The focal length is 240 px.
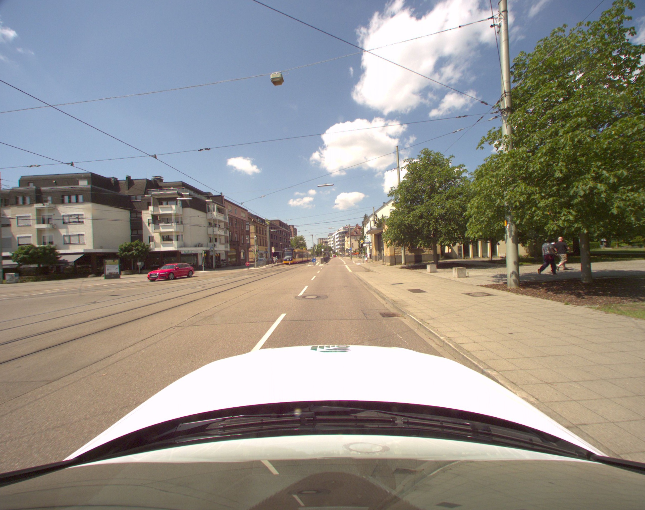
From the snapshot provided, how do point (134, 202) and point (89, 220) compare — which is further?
point (134, 202)

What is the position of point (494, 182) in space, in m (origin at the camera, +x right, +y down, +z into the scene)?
(5.23, -2.17, 7.51)

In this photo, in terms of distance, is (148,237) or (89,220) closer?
(89,220)

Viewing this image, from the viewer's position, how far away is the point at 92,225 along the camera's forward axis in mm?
33234

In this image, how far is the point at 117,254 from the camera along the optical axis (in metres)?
33.0

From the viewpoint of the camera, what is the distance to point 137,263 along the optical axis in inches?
1348

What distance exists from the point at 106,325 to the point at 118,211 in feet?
137

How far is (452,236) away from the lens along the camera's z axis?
57.1 ft

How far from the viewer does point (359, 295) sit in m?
9.04

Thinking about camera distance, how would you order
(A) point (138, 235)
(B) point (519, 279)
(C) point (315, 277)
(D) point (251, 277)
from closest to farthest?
1. (B) point (519, 279)
2. (C) point (315, 277)
3. (D) point (251, 277)
4. (A) point (138, 235)

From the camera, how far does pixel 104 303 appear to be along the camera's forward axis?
1020cm

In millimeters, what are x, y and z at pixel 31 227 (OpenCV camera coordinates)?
(-40018, -3458, 32730)

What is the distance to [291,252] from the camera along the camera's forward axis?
49.8m

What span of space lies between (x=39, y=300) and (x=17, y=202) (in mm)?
36629

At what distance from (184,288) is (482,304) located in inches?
588

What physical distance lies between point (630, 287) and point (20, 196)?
5730 centimetres

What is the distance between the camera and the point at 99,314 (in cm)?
775

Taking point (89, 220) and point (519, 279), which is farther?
point (89, 220)

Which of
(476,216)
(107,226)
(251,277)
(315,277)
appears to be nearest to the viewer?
(476,216)

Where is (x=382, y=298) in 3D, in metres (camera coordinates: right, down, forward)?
(1.92, 1.53, 8.39)

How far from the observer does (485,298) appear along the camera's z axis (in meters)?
6.81

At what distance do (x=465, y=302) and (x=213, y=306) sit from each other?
7729mm

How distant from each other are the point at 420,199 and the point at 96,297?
2180cm
